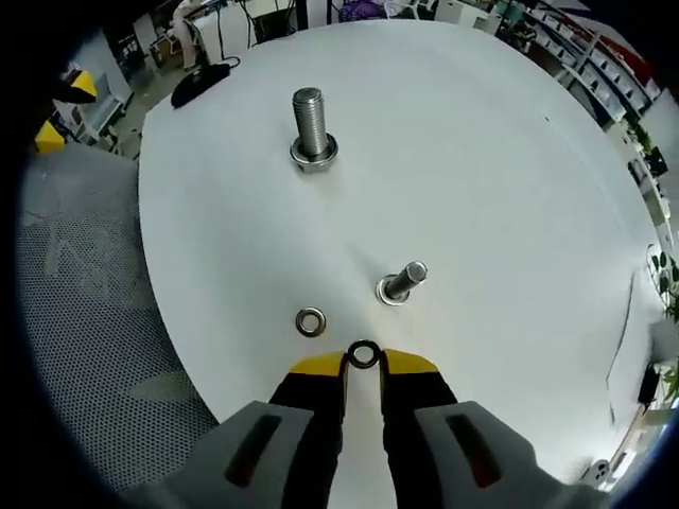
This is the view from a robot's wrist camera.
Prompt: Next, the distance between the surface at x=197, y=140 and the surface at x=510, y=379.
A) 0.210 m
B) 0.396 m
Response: B

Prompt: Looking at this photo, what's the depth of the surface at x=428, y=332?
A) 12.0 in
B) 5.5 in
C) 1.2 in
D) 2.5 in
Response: B

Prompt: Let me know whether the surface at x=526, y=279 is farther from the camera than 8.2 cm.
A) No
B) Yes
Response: B

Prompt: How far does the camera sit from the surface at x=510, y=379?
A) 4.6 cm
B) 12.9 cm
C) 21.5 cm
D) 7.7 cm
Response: B

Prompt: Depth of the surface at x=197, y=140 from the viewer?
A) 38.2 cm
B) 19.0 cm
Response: B

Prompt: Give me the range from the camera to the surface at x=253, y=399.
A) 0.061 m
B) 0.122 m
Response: B

